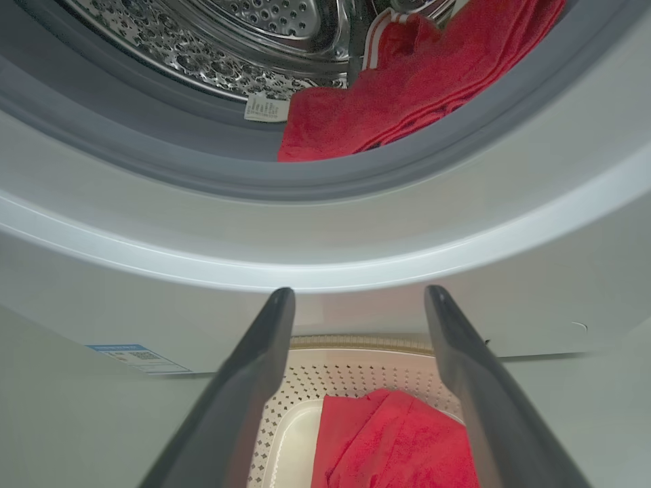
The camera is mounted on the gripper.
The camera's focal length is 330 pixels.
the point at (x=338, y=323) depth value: 272mm
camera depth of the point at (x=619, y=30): 112mm
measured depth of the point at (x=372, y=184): 193mm
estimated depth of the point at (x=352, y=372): 325mm
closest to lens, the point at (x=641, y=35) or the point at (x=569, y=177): the point at (x=641, y=35)
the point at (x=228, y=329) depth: 285mm
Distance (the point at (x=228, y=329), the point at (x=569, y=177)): 266mm
